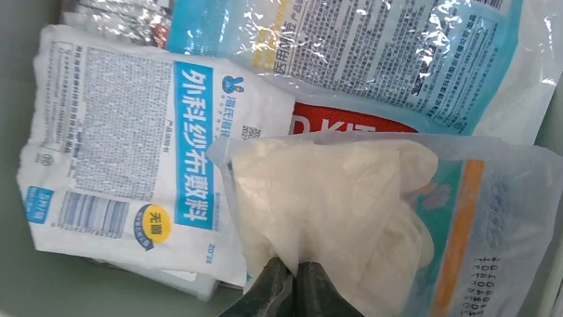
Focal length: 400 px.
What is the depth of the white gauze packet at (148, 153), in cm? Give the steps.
Physical size ≈ 9.2 cm
Edges: (126, 262), (170, 53)
Size in pixels = sqrt((170 - 126)^2 + (262 - 53)^2) = 214 px
Depth = focal length * physical size / size in pixels = 400 * 9.2 / 214 = 17.2 cm
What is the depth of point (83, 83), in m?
0.17
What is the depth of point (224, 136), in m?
0.17
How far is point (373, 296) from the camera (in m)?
0.15
